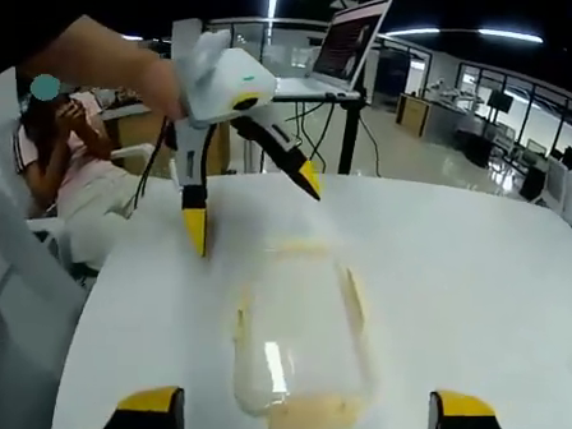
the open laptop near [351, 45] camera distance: 20 inches
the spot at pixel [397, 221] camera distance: 15 inches
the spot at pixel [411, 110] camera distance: 166 inches
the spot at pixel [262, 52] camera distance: 199 inches
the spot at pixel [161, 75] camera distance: 9 inches
